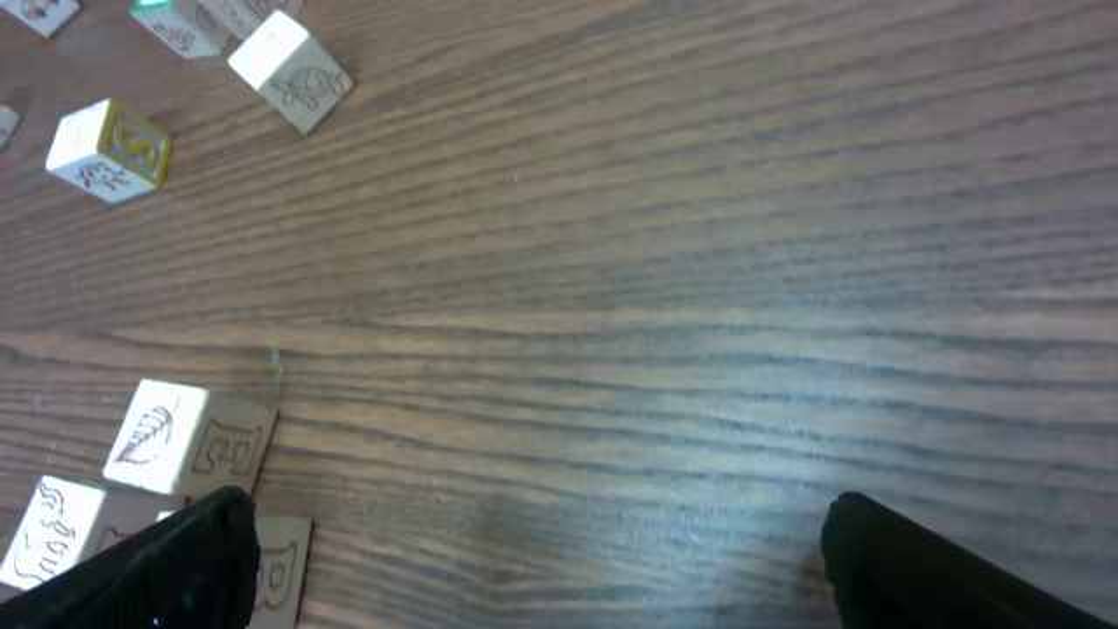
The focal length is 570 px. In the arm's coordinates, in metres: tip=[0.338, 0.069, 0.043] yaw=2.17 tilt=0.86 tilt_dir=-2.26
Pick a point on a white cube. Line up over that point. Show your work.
White cube: pixel (82, 516)
Where the gripper would land: (620, 527)
Gap right in the picture ≈ -0.156 m
Gap up in the picture ≈ 0.002 m
Picture right, in the arm's axes = (cos(yaw), sin(yaw)) = (cos(2.17), sin(2.17)) = (-0.564, 0.826)
Picture up, in the arm's axes = (-sin(yaw), cos(yaw)) = (-0.826, -0.564)
Move = gap right × picture right + gap up × picture up = -0.156 × (-0.564, 0.826) + 0.002 × (-0.826, -0.564) = (0.086, -0.130) m
Goal = tip + move = (0.338, 0.069) + (0.086, -0.130) = (0.424, -0.061) m
Distance to move = √(0.086² + (-0.130)²) = 0.156 m
Lined up to begin with (within 0.02 m)? 0.156 ≥ 0.02, so no
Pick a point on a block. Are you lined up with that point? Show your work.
Block: pixel (110, 149)
Where the gripper would land: (620, 527)
Gap right in the picture ≈ -0.218 m
Gap up in the picture ≈ 0.155 m
Picture right, in the arm's axes = (cos(yaw), sin(yaw)) = (cos(2.17), sin(2.17)) = (-0.564, 0.826)
Picture up, in the arm's axes = (-sin(yaw), cos(yaw)) = (-0.826, -0.564)
Move = gap right × picture right + gap up × picture up = -0.218 × (-0.564, 0.826) + 0.155 × (-0.826, -0.564) = (-0.005, -0.267) m
Goal = tip + move = (0.338, 0.069) + (-0.005, -0.267) = (0.333, -0.198) m
Distance to move = √((-0.005)² + (-0.267)²) = 0.267 m
Lined up (within 0.02 m)? 0.267 ≥ 0.02, so no
